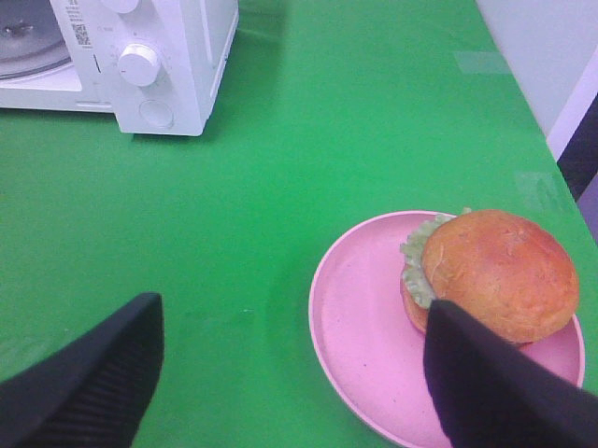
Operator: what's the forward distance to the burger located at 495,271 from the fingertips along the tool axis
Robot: In the pointing direction, the distance still to close between the jaws and the burger located at 495,271 is 6.8 in.
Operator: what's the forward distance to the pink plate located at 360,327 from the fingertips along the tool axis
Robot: In the pointing direction, the distance still to close between the jaws and the pink plate located at 360,327 is 8.6 in.
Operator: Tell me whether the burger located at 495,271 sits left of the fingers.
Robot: No.
